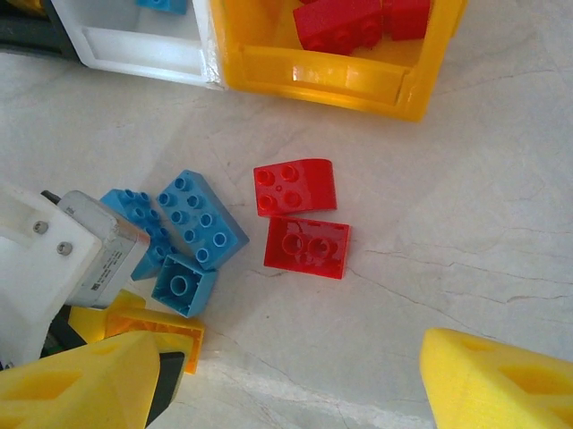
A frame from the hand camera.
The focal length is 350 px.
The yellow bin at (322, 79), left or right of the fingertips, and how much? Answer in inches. 0.8 inches to the right
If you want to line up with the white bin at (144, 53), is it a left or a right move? Left
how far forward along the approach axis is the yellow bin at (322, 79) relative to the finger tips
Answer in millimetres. Approximately 141 millimetres
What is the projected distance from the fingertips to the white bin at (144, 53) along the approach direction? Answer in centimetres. Approximately 18.6 centimetres
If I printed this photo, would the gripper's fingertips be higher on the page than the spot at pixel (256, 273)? No
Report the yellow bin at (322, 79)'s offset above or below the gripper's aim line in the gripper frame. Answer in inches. 2.1 inches up
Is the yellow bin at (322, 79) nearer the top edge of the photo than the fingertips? Yes
